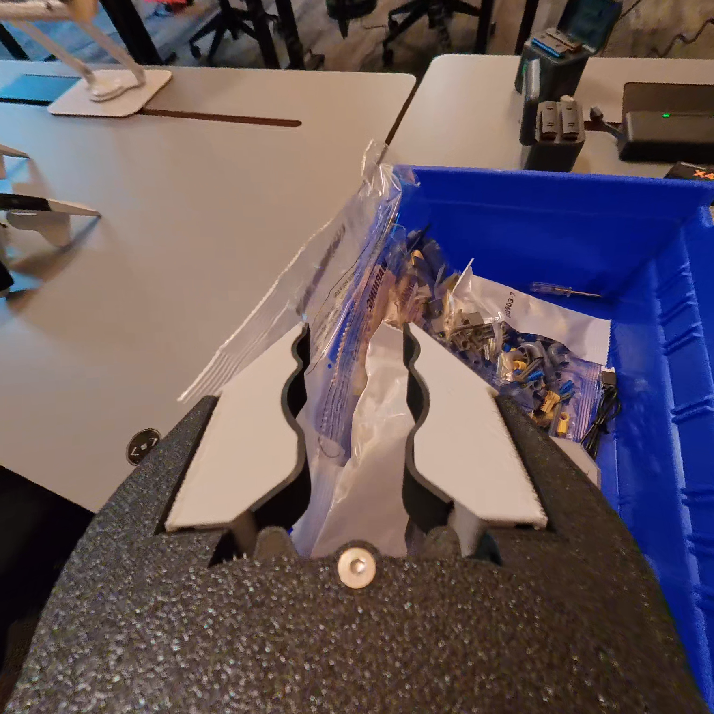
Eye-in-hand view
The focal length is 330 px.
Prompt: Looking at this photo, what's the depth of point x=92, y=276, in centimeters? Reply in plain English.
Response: The range from the camera to point x=92, y=276 is 43.0 cm.

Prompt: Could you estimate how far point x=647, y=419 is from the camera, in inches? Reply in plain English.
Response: The depth of point x=647, y=419 is 8.4 in.

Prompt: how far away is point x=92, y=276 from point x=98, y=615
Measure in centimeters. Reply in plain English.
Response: Taking depth into account, point x=98, y=615 and point x=92, y=276 are 50.9 cm apart.

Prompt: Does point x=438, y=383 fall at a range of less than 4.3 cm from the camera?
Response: no

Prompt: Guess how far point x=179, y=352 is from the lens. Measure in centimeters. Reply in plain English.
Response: In this image, the depth of point x=179, y=352 is roughly 35.5 cm.

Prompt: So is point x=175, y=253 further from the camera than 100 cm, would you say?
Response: no

